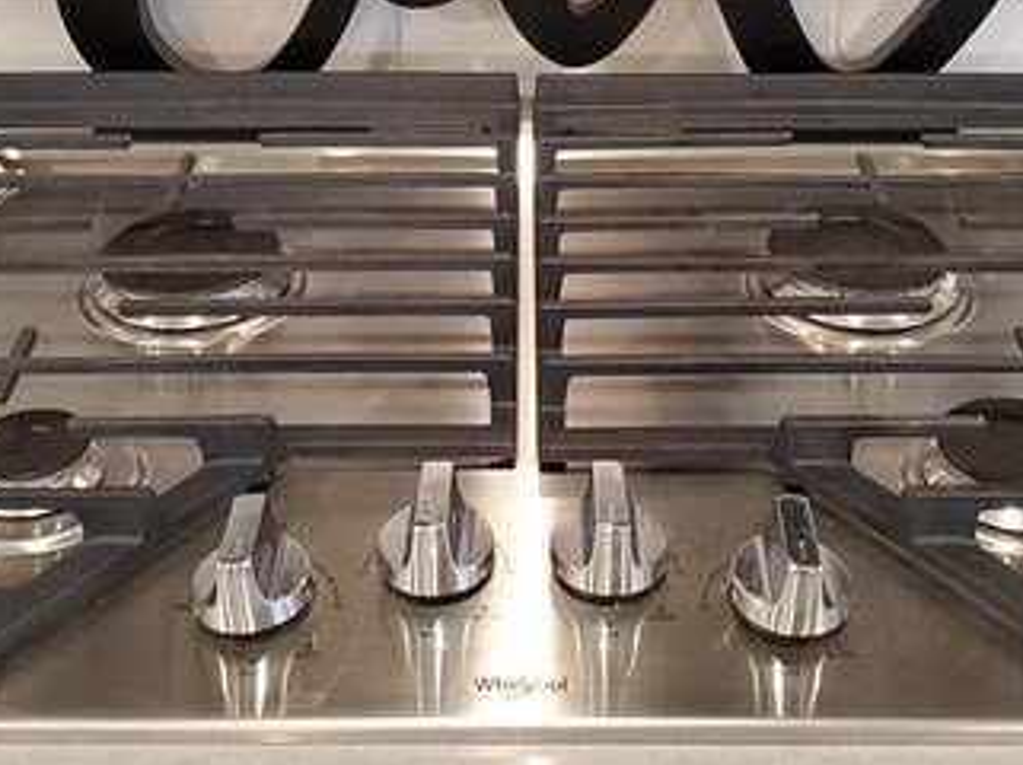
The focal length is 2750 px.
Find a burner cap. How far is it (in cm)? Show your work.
Position in the image: (186, 243)
Edges: (106, 253), (278, 247)
Size in pixels = √((278 - 106)² + (253 - 247)²) = 172 px
True size ≈ 8.6 cm
Distance from the camera = focal length × true size / size in pixels = 2750 × 8.6 / 172 = 137.5 cm
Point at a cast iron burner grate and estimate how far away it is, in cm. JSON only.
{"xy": [944, 393], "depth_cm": 128.8}
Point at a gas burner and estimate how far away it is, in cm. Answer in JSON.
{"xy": [27, 470], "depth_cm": 119.8}
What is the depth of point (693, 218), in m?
1.361
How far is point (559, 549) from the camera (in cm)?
115.7
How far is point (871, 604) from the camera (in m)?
1.160
